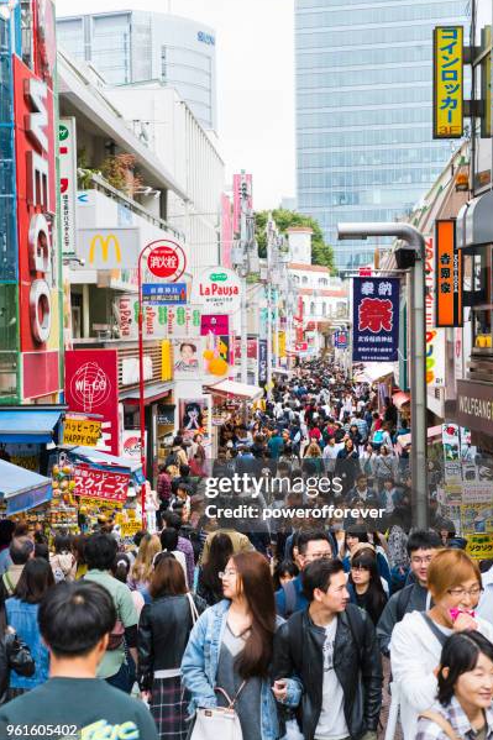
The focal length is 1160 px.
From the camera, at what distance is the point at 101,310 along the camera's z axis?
26.1 m

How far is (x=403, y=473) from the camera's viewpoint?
42.4 ft

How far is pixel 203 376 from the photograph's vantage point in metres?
32.3

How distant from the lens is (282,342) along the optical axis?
209 ft

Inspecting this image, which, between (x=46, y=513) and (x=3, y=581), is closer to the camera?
(x=3, y=581)

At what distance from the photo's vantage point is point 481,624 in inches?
202

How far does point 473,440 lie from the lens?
15.8 metres

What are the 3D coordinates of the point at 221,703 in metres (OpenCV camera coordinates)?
(-0.11, 1.55, 5.38)

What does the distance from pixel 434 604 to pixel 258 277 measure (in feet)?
149

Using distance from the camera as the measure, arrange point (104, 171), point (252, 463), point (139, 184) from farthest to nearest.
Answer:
point (139, 184) → point (104, 171) → point (252, 463)

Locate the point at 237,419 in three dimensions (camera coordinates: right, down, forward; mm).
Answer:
(-277, 1580, 37064)

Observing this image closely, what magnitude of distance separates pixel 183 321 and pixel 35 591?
1998cm

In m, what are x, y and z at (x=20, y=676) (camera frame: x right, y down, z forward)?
(-1.25, 1.70, 6.42)

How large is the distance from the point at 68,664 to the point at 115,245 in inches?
697

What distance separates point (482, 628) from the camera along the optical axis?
5.12 metres

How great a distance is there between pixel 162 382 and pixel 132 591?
21751mm

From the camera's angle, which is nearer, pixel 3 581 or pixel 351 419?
pixel 3 581

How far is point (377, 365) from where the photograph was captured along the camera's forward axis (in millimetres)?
36556

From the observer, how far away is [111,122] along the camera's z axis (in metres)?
24.8

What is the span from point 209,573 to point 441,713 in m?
3.53

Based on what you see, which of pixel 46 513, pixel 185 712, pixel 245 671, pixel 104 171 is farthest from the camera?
pixel 104 171

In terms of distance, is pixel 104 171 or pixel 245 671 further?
pixel 104 171

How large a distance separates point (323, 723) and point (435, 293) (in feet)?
35.7
